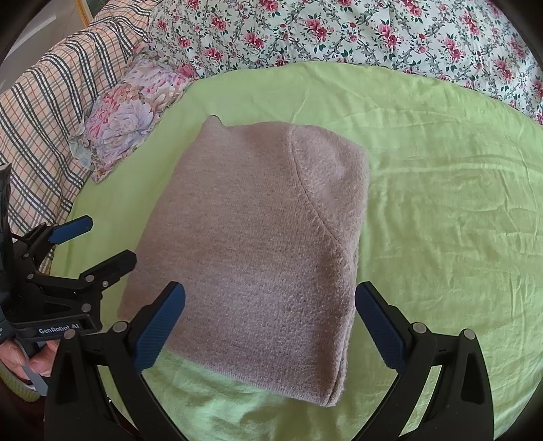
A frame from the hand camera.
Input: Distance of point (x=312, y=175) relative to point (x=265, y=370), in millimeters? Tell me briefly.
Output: Around 169 millimetres, point to point.
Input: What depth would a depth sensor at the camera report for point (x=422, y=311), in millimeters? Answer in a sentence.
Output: I'd estimate 125 millimetres.
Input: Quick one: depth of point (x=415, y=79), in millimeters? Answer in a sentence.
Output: The camera is 238 millimetres from point (x=415, y=79).
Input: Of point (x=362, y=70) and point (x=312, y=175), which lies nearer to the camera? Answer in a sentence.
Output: Point (x=312, y=175) is in front.
